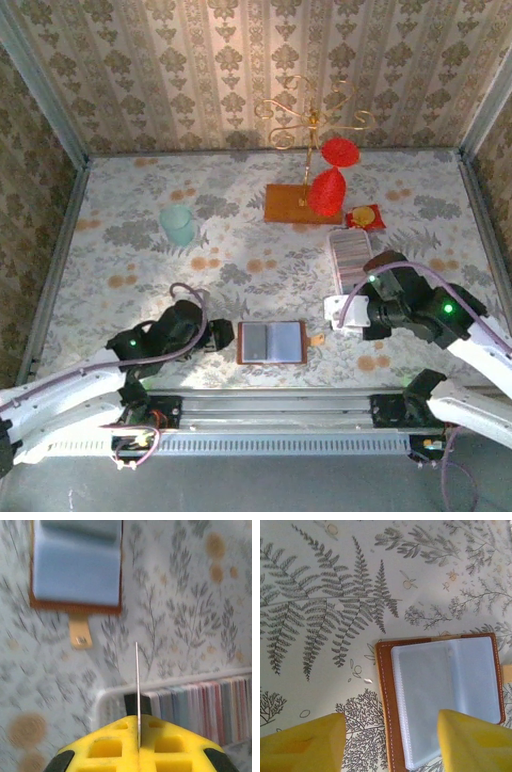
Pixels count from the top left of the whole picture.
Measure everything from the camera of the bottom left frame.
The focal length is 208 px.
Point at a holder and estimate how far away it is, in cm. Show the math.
Pixel: (77, 567)
Endpoints: (30, 583), (121, 584)
Size in pixels = sqrt((121 - 30)^2 + (584 - 583)^2) = 91 px
Actual size: about 10.4 cm
Distance = focal length * actual size / size in pixels = 208 * 10.4 / 91 = 23.8 cm
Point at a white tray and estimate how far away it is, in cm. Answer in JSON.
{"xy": [103, 703], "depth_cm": 25.8}
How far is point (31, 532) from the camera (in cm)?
22.2
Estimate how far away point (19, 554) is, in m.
0.219
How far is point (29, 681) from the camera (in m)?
0.226
